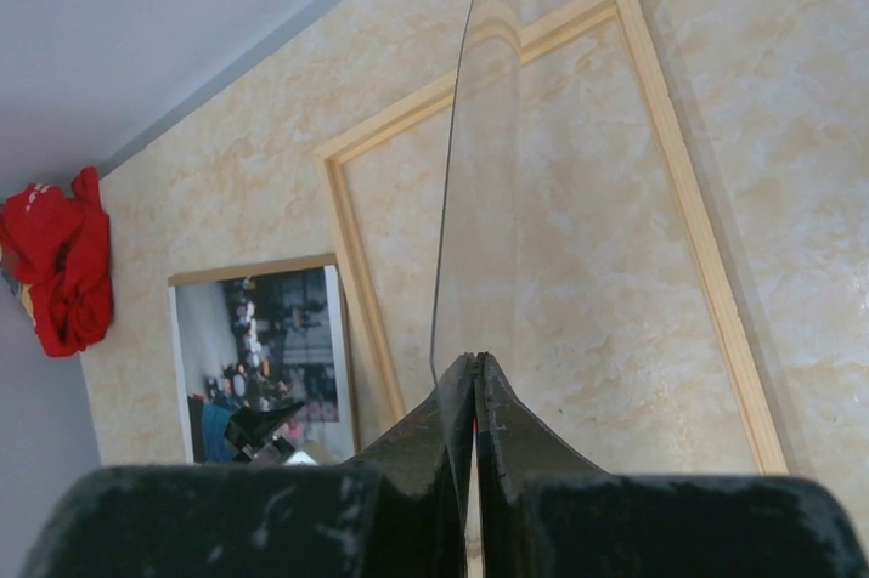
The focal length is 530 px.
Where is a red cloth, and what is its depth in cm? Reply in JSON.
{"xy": [50, 231], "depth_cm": 72.1}
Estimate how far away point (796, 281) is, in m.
0.357
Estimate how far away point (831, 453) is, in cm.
35.1
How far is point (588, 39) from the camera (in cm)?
41.6
